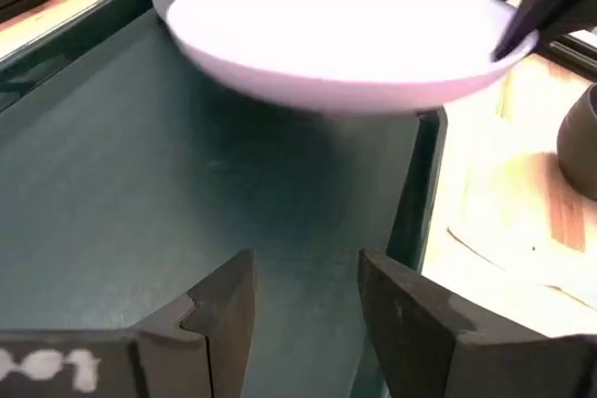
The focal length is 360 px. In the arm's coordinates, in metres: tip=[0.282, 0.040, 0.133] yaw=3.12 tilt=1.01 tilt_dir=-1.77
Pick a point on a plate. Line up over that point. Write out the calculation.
Plate: at (342, 50)
Where the gripper would land: (233, 366)
Offset right in the image ≈ 0.056 m
Offset up in the image ≈ 0.226 m
Image right, in the arm's axes = (cos(yaw), sin(yaw)) = (cos(3.12), sin(3.12)) = (-1.000, 0.022)
Image up, in the arm's axes = (-sin(yaw), cos(yaw)) = (-0.022, -1.000)
Move = offset right * image right + offset up * image up = 0.056 * (-1.000, 0.022) + 0.226 * (-0.022, -1.000) = (-0.061, -0.225) m
Target = tip + move = (0.282, 0.040) + (-0.061, -0.225) = (0.221, -0.185) m
Length of the move = sqrt((-0.061)^2 + (-0.225)^2) = 0.233 m
Lined up already (within 0.02 m)? 0.233 >= 0.02, so no
